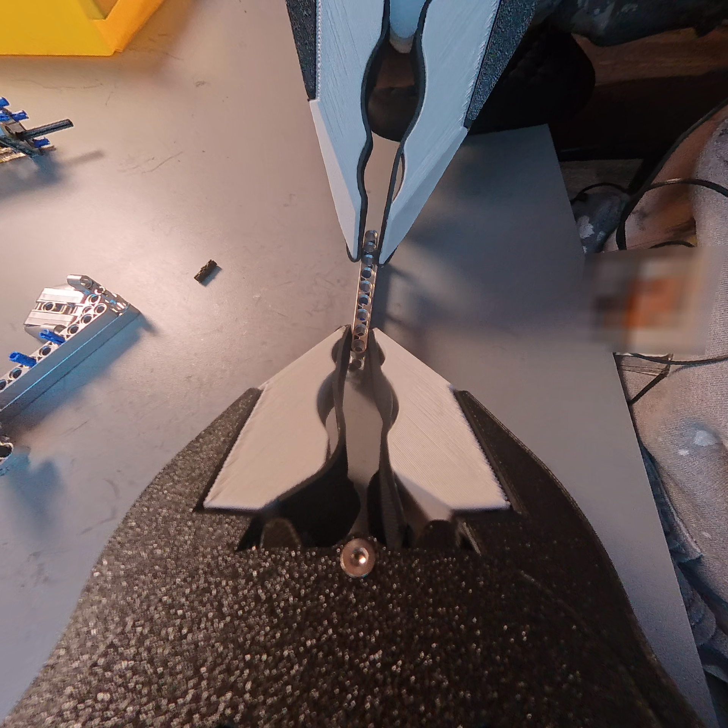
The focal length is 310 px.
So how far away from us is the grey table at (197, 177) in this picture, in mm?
Roughly 222 millimetres from the viewpoint.
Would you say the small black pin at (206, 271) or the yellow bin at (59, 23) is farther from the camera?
The yellow bin, it's more distant.
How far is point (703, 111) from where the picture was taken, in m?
Somewhere near 0.286 metres.
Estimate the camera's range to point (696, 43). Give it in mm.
Looks like 1388 millimetres.
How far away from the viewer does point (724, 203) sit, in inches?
I'd say 5.6 inches.
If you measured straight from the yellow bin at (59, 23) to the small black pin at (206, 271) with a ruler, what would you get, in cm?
Estimated: 27.9 centimetres.
